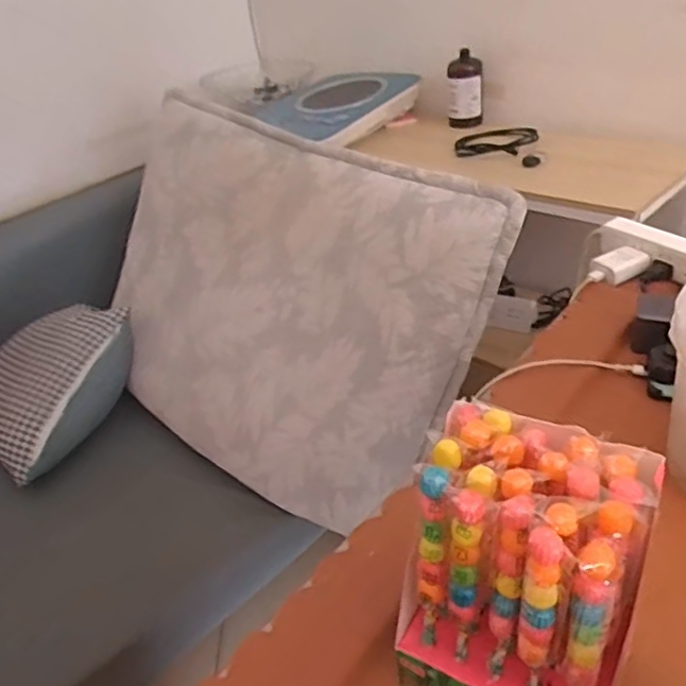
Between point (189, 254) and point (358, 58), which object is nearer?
point (189, 254)

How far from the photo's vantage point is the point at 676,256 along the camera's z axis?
0.826m

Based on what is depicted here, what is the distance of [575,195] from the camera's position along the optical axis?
1.111m

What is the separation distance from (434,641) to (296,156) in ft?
2.980

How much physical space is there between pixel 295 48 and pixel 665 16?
85.6 cm

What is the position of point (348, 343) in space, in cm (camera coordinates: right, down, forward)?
(0.9, 0.1, 104.9)

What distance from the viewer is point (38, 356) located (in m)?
1.245

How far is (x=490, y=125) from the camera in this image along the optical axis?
1.435 meters

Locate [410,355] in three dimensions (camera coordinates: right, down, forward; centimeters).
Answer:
(10.3, 1.9, 100.3)

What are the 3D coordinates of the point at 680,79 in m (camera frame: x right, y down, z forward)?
(0.644, -0.504, 1.256)

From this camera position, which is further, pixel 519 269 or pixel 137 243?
pixel 519 269

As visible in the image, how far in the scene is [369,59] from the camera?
1.552 metres

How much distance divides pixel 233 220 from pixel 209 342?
0.748 ft

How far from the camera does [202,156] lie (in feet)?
4.290

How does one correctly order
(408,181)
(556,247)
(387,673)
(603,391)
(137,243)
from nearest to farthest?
(387,673)
(603,391)
(408,181)
(137,243)
(556,247)

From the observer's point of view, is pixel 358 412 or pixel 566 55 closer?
pixel 358 412

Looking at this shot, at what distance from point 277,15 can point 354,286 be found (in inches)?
40.12

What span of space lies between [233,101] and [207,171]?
1.025ft

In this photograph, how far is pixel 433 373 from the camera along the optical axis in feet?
3.331

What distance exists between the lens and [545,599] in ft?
1.106

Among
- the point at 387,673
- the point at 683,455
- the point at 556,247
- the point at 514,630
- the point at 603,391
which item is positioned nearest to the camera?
the point at 514,630

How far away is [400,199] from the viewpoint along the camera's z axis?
1.025m

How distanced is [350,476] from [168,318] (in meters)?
0.479
